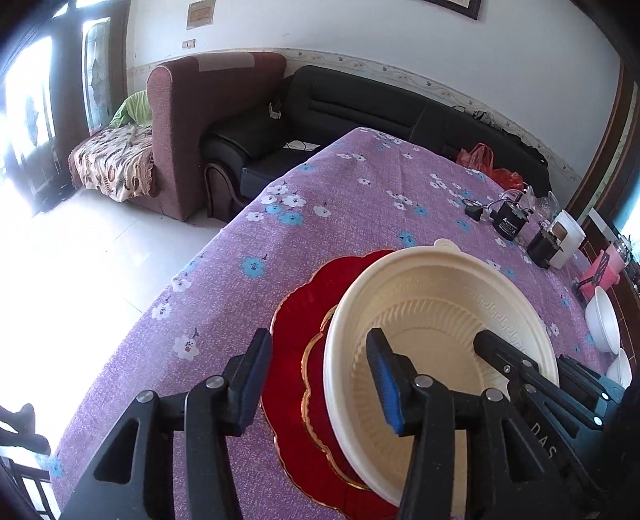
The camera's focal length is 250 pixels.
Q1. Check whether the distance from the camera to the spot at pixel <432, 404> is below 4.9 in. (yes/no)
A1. Yes.

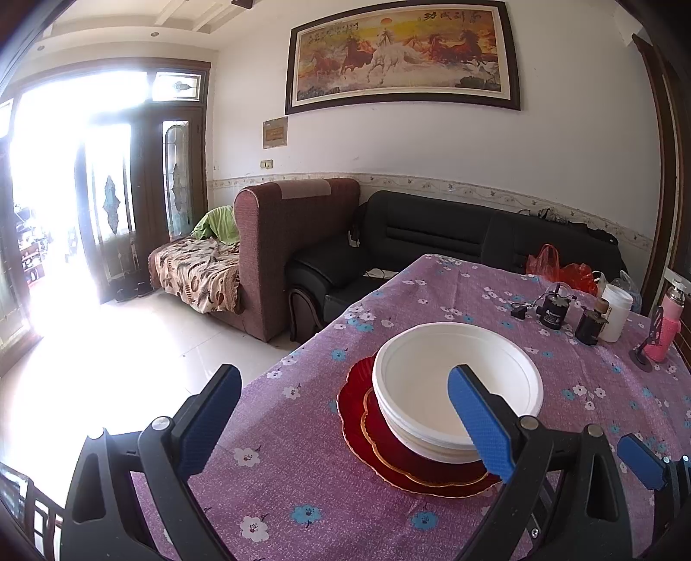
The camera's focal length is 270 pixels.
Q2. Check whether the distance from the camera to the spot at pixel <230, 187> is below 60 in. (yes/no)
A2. No.

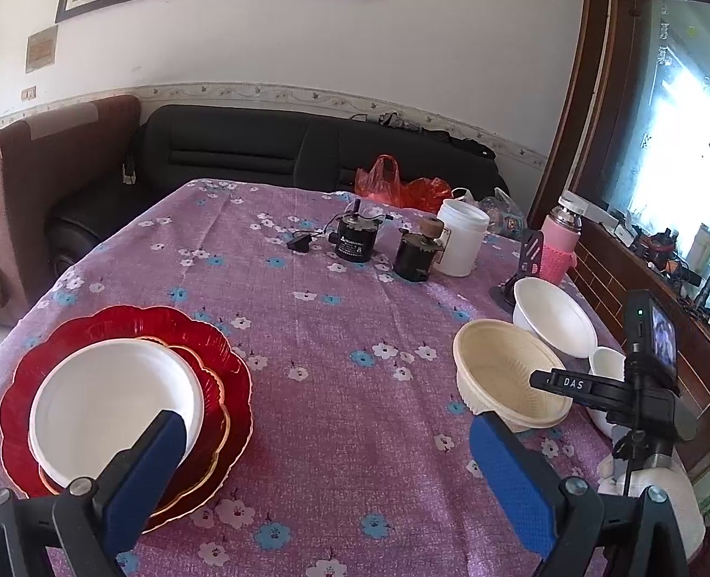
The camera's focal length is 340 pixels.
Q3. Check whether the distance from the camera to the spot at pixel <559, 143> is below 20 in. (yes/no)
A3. No.

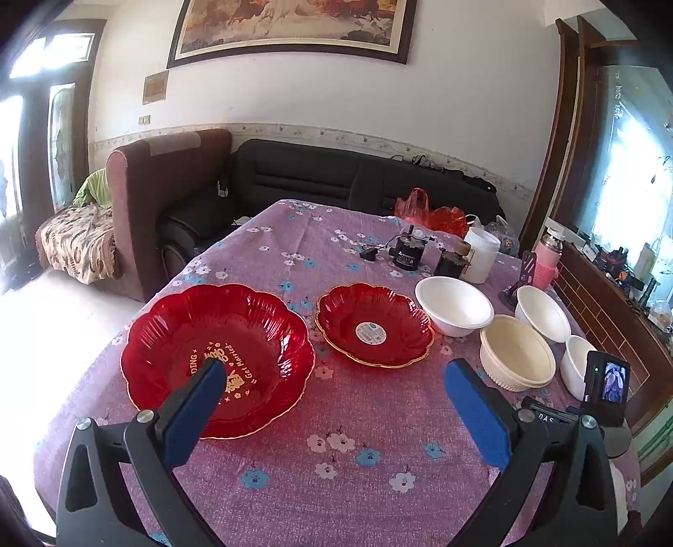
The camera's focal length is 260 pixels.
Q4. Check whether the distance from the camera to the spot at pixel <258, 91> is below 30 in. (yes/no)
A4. No.

